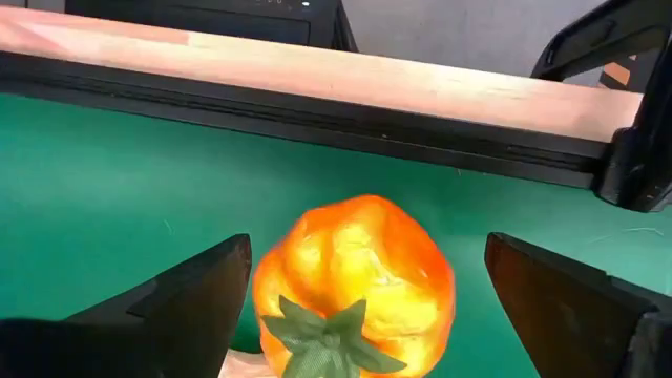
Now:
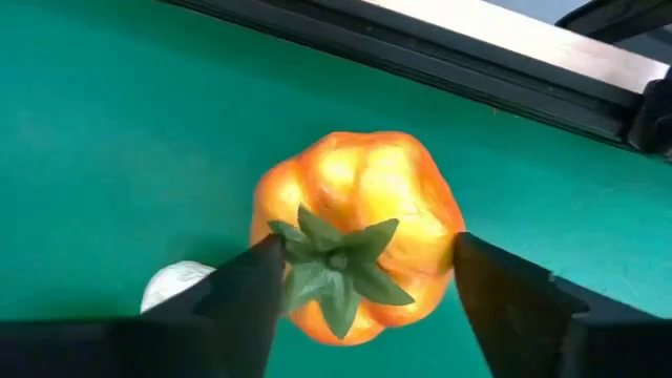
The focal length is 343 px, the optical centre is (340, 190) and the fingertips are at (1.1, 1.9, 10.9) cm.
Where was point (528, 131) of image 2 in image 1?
[500, 187]
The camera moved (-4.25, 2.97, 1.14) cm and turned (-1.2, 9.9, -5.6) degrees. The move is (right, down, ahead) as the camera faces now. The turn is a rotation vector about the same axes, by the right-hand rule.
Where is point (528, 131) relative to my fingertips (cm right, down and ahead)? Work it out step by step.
In image 1: (500, 187)
Lens distortion: small
With the camera's turn undone = (500, 187) rotated by (1.2, -9.9, 5.6) degrees = (433, 192)
Parallax in x = 433 - 528 = -95 px
Pixels from centre = 433 - 340 = 93 px
Depth = (focal length * move right - pixels from centre * move ahead) / parallax = (343 * (-4.25) - 93 * 1.14) / (-95) = (-1457.75 - 106.02) / (-95) = -1563.77 / (-95) = 16.5 cm
Right of the camera = (x - centre x) * depth / focal length = (528 - 340) * 16.5 / 343 = 9.0 cm
Down from the camera = (y - centre y) * depth / focal length = (131 - 190) * 16.5 / 343 = -2.8 cm
From the fingertips = (right, down, depth) - fingertips = (9.0, -2.8, 16.5) - (1.1, 1.9, 10.9) = (7.9, -4.7, 5.6) cm
If I closed now, would that point be between the fingertips? no
